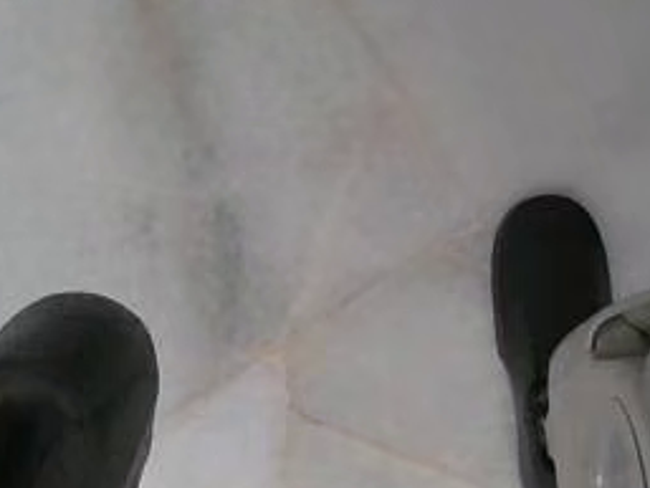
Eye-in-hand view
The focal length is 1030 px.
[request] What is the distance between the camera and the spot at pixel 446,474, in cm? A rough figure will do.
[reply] 60 cm
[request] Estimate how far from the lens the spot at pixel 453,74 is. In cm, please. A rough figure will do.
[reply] 60 cm
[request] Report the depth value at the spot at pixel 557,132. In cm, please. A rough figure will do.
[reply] 59 cm
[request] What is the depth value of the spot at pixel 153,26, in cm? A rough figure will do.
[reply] 61 cm
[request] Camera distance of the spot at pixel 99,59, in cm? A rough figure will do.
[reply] 62 cm
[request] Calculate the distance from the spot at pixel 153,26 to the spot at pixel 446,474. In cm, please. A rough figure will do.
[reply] 32 cm
